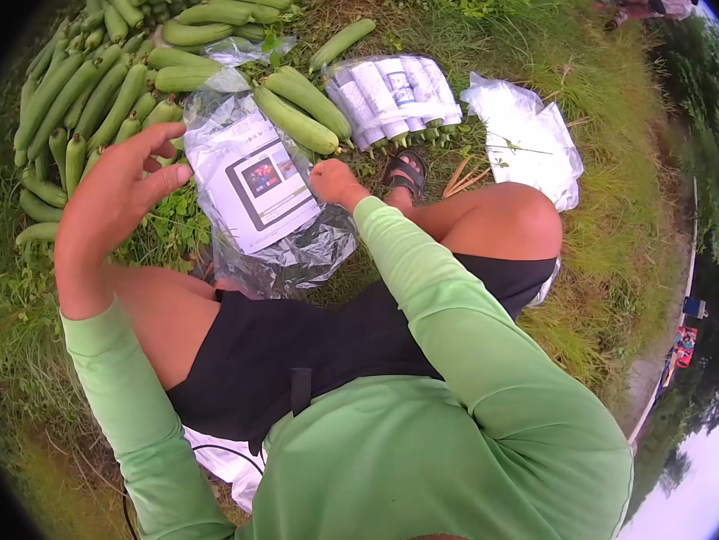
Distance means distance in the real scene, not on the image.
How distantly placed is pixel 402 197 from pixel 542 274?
43.1cm

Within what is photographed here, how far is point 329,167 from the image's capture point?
50.1 cm

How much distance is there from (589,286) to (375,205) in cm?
146.2

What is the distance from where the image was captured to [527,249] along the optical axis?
298 millimetres

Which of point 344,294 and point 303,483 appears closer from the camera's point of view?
point 303,483

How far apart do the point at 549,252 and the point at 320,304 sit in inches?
20.89

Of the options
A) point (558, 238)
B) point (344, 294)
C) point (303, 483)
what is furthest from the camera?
point (344, 294)

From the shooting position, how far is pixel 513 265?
1.023 ft

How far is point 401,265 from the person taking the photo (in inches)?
13.75

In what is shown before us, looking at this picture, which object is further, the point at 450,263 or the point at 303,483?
the point at 450,263

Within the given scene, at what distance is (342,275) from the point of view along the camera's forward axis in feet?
2.24

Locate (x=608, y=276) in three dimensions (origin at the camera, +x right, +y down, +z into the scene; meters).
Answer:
(1.512, 0.031, 1.187)

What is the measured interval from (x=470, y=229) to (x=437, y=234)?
0.07 m

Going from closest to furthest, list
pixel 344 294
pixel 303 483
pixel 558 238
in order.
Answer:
pixel 303 483
pixel 558 238
pixel 344 294

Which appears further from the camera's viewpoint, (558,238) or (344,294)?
(344,294)

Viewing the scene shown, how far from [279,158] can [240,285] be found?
303 mm

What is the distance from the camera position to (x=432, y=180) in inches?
29.86

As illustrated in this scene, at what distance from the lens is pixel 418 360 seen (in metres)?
0.34

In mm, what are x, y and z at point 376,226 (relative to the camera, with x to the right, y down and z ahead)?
(24, -63, 396)

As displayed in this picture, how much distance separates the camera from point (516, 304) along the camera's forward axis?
31.7 cm

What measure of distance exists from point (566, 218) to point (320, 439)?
1.14 m

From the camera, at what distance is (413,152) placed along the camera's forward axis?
2.360 feet

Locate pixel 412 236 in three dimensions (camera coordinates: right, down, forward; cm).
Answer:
(6.9, -4.3, 35.4)
